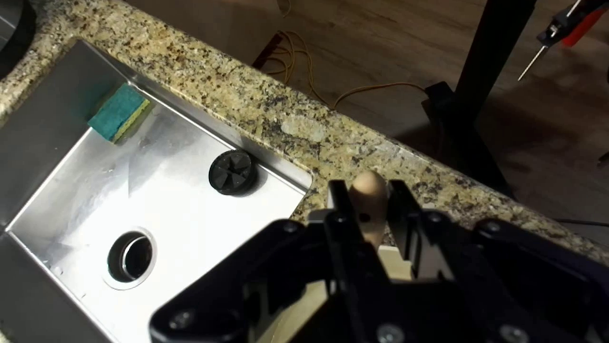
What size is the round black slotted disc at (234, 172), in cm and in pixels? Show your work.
Real size ≈ 8.5 cm
Opposite edges: (209, 172), (256, 172)
Size in pixels = 256 - 209 = 47 px
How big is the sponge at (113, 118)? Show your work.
Real size ≈ 11.0 cm
Opposite edges: (100, 134), (136, 92)
Size in pixels = √((136 - 100)² + (134 - 92)²) = 55 px
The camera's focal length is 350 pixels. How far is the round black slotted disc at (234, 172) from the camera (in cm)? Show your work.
Depth = focal length × real size / size in pixels = 350 × 8.5 / 47 = 63.3 cm
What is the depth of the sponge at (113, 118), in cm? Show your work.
Depth = focal length × real size / size in pixels = 350 × 11.0 / 55 = 70.0 cm
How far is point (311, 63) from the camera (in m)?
1.514
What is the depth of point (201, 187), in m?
0.647
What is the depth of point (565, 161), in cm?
119.9
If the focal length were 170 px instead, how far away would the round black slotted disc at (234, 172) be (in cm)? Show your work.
Depth = focal length × real size / size in pixels = 170 × 8.5 / 47 = 30.7 cm
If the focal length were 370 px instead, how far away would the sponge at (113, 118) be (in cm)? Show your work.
Depth = focal length × real size / size in pixels = 370 × 11.0 / 55 = 74.0 cm
